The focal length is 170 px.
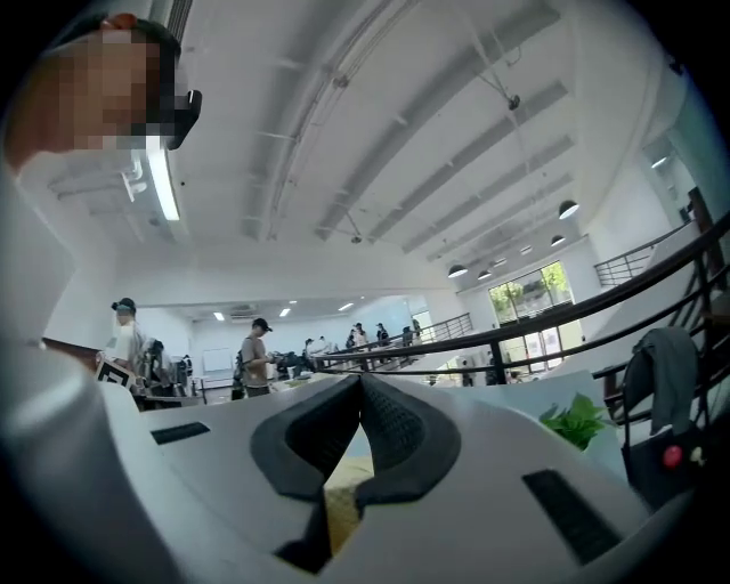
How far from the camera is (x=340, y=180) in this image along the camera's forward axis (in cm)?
267.9

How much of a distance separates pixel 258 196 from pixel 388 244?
4.005m

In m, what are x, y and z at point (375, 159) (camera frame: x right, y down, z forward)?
(0.238, -2.104, 2.366)

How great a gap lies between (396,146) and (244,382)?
3.808 metres

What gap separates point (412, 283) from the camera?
5.495 m

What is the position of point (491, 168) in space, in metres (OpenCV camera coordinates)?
(2.859, -2.706, 2.801)

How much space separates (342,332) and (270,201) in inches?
192.71

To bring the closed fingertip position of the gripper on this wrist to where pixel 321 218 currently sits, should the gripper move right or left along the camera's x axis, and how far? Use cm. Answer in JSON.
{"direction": "left", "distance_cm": 83.6}

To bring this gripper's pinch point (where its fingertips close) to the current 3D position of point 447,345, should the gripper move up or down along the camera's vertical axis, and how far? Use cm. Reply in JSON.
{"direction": "down", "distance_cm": 34.9}

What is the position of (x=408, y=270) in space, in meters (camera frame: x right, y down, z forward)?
(1.591, -0.673, 5.611)

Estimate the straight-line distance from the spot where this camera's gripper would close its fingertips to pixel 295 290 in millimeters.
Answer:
3468

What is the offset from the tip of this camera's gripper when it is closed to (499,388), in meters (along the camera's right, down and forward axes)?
(0.743, 0.466, 0.602)

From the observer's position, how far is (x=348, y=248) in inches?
175.24

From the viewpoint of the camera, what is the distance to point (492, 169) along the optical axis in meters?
2.835

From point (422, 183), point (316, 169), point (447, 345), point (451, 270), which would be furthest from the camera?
point (451, 270)

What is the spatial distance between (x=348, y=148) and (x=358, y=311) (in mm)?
5233

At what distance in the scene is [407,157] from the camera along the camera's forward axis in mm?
2532

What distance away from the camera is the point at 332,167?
7.776ft

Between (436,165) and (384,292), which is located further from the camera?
(384,292)

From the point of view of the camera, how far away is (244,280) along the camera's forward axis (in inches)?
110.41

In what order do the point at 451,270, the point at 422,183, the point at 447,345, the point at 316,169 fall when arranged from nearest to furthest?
the point at 447,345
the point at 316,169
the point at 422,183
the point at 451,270

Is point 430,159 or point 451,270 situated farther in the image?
point 451,270

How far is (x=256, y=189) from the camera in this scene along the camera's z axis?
7.230ft

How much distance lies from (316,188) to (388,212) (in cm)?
194.2

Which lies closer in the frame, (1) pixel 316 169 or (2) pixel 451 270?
(1) pixel 316 169

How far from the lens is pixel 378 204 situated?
3608 millimetres

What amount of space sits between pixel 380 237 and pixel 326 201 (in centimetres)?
201.2
